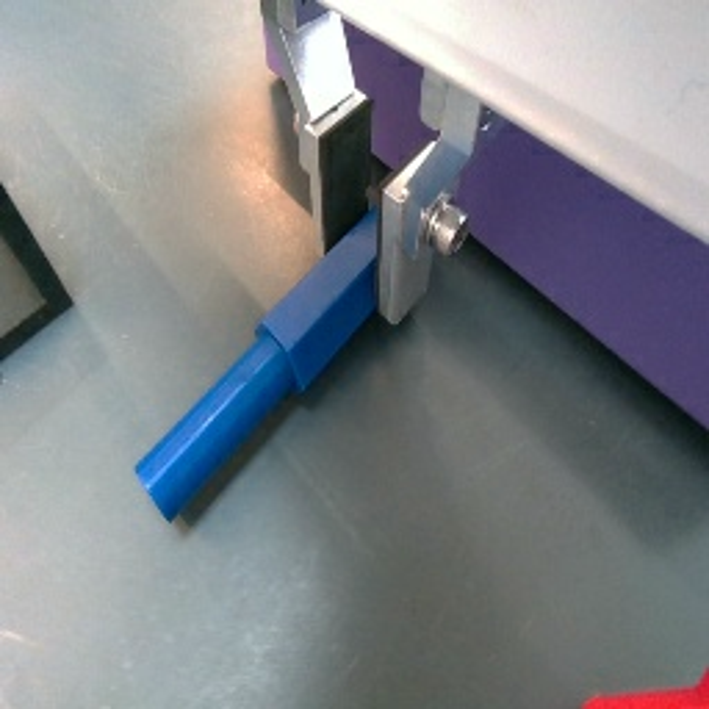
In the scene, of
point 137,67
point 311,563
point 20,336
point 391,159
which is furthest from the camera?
point 137,67

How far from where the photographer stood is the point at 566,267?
140 mm

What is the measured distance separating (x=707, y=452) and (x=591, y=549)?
4.9 centimetres

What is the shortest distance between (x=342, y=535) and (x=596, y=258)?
9.9 cm

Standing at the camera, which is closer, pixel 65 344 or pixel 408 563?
pixel 408 563

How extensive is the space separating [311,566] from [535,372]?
0.285 ft

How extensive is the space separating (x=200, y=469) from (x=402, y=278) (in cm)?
7.3

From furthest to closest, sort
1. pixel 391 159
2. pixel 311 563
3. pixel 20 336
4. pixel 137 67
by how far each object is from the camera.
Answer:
pixel 137 67
pixel 391 159
pixel 20 336
pixel 311 563

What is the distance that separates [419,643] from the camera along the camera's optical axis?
0.361 ft

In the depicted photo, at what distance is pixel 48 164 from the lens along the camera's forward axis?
0.596 ft

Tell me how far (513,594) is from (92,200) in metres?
0.18

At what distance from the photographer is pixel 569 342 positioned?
0.491ft

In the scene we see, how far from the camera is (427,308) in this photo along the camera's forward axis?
15.4cm

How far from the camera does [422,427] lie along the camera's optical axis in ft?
0.44

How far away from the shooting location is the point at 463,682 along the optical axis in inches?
4.20

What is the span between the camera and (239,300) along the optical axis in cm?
15.4

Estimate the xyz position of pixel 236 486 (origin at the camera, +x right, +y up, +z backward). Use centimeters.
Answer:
(-3.2, -2.9, -12.6)

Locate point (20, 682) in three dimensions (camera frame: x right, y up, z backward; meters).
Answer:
(-0.079, -0.060, -0.105)

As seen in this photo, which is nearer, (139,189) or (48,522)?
(48,522)

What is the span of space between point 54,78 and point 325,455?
0.20m

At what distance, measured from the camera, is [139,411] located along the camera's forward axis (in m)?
0.14

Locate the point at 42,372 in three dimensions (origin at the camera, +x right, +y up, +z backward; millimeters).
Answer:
(-100, -5, -140)
